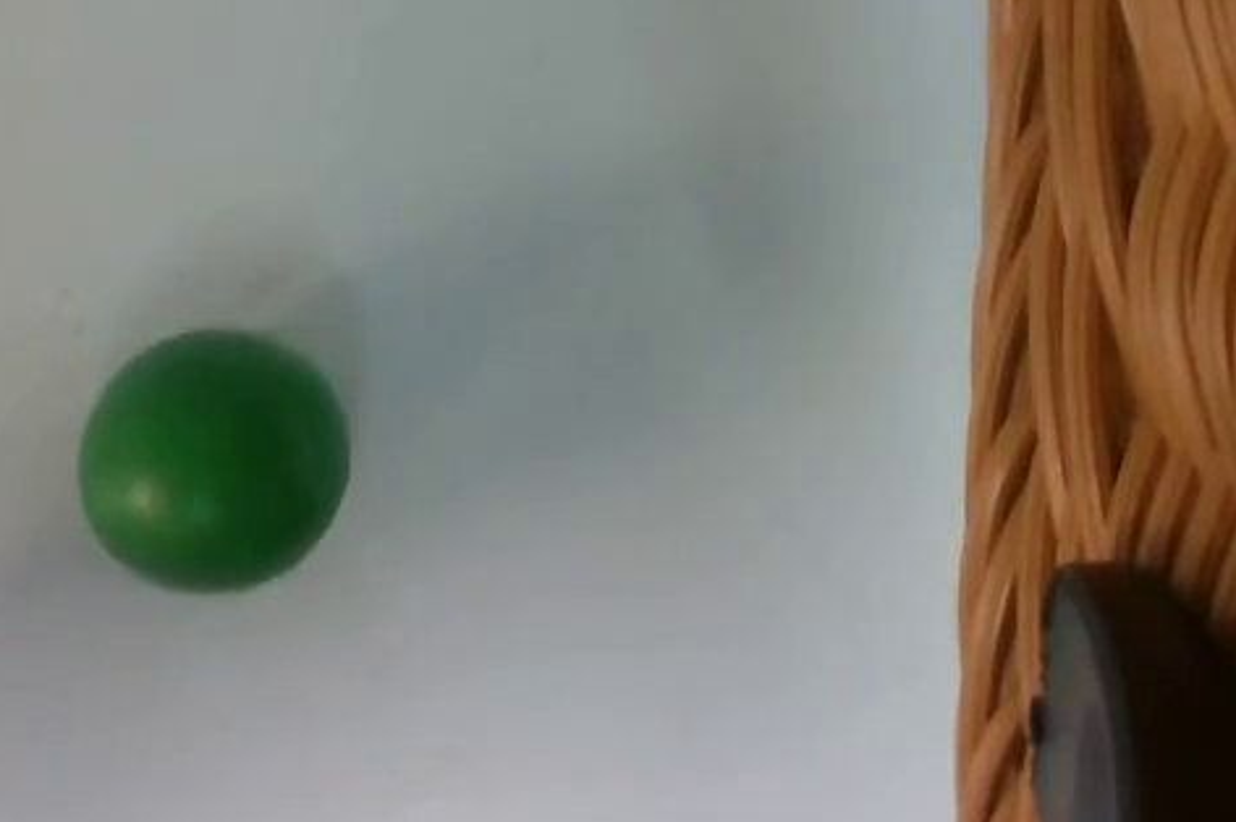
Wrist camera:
A gripper closing on the green ball needs an opening of about 1.7 inches.
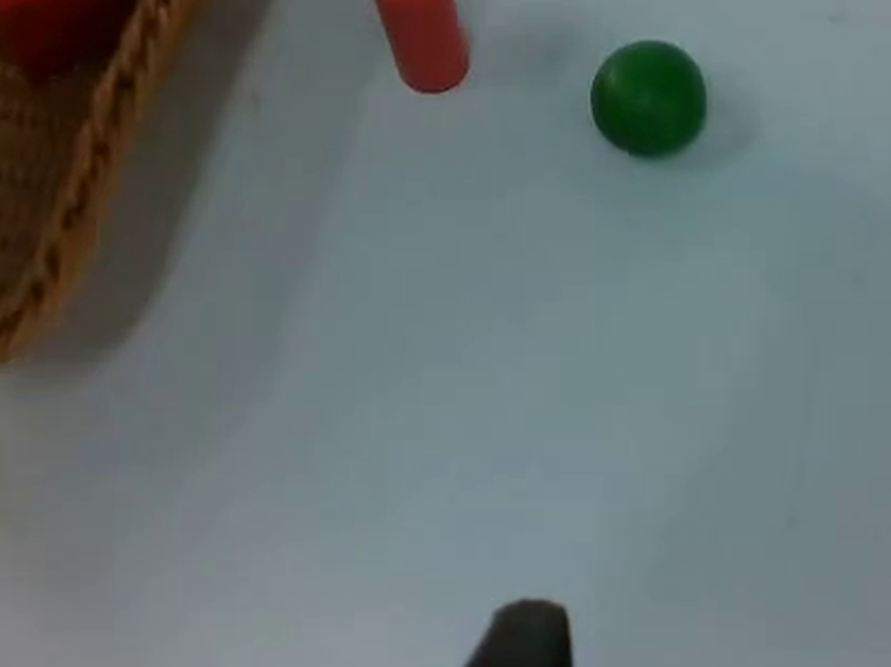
A gripper closing on the ball needs an opening of about 1.7 inches.
